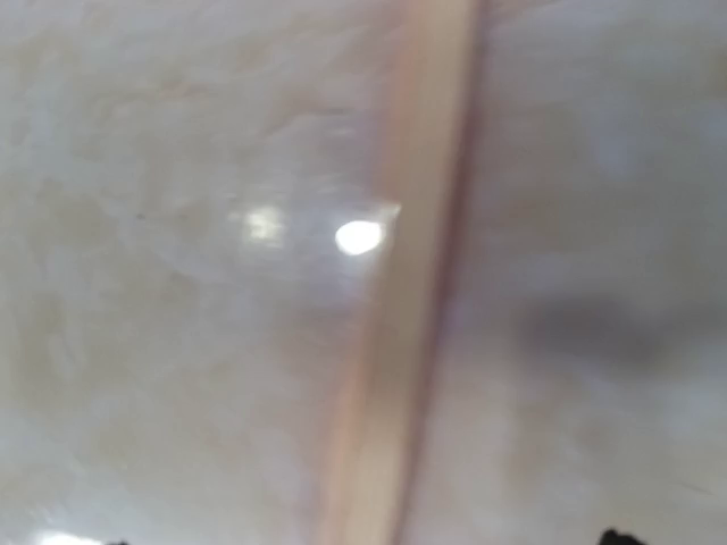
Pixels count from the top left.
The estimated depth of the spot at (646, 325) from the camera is sixteen centimetres.
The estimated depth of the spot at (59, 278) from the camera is seventeen centimetres.
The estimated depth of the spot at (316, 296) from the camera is sixteen centimetres.
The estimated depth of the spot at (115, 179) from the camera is seventeen centimetres.
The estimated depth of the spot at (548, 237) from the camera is sixteen centimetres.
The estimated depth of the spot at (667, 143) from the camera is sixteen centimetres.
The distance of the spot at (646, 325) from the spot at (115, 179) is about seventeen centimetres.
